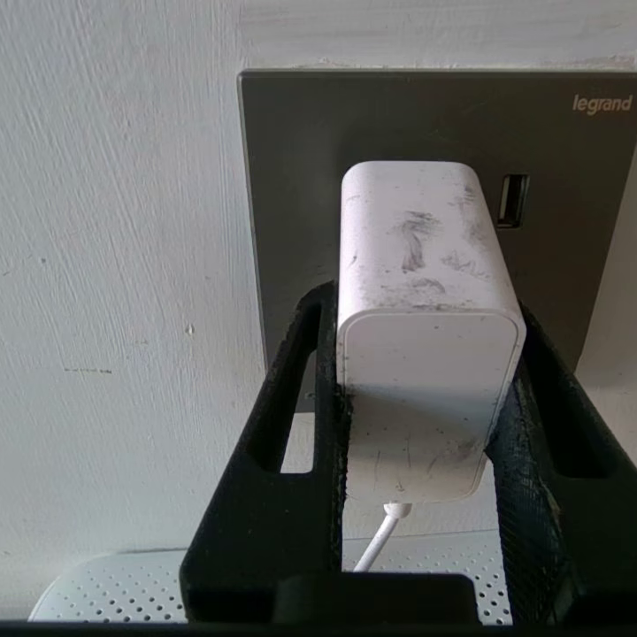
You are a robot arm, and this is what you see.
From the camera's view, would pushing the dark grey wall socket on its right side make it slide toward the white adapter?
yes
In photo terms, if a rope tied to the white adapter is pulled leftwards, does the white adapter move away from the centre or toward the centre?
toward the centre
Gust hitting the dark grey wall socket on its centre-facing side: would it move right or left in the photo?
right
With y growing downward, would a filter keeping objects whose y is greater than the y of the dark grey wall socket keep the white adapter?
yes
